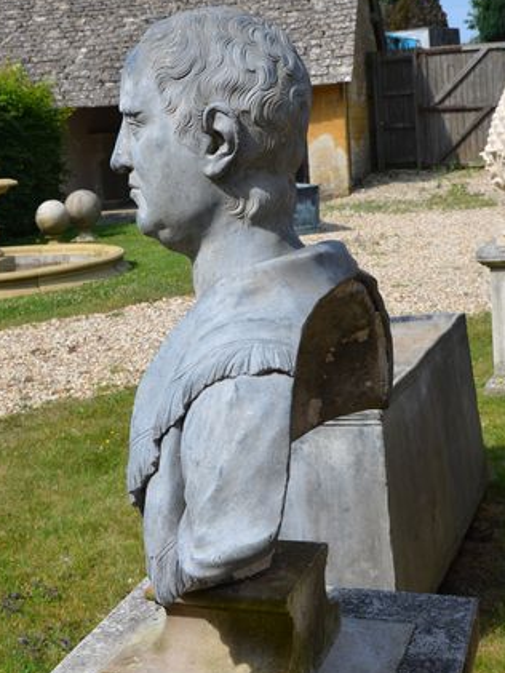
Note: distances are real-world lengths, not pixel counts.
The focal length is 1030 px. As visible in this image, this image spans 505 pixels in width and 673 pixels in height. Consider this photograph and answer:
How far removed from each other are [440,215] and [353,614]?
49.8ft

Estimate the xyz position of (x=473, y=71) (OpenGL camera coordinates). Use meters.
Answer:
(4.78, 5.74, -22.35)

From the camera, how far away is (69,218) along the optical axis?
17.4m

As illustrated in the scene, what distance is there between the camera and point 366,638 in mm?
2148

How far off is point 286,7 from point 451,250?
10.5 meters

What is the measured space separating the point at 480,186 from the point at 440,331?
1577 cm

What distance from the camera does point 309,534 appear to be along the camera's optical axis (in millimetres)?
3804

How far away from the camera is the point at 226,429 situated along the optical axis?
167 centimetres

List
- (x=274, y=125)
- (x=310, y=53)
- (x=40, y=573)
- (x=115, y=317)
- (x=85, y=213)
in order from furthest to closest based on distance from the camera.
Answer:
(x=310, y=53) → (x=85, y=213) → (x=115, y=317) → (x=40, y=573) → (x=274, y=125)

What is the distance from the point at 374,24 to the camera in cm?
2390

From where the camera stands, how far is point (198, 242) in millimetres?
1916

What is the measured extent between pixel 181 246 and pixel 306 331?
304 millimetres

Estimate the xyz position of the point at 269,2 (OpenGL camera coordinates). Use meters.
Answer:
(0.36, 7.16, -21.96)

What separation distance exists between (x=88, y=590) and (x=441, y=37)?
35.8 meters

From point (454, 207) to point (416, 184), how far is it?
321 centimetres

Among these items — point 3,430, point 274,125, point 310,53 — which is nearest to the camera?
point 274,125

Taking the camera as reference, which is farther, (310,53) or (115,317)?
(310,53)

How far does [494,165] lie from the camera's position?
263 inches

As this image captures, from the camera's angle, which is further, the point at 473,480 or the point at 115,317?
the point at 115,317

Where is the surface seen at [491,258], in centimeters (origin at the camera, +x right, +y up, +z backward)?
(156, 51, -680)

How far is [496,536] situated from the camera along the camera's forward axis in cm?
495

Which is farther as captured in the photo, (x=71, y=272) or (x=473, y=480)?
(x=71, y=272)

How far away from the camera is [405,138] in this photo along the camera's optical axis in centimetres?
2304
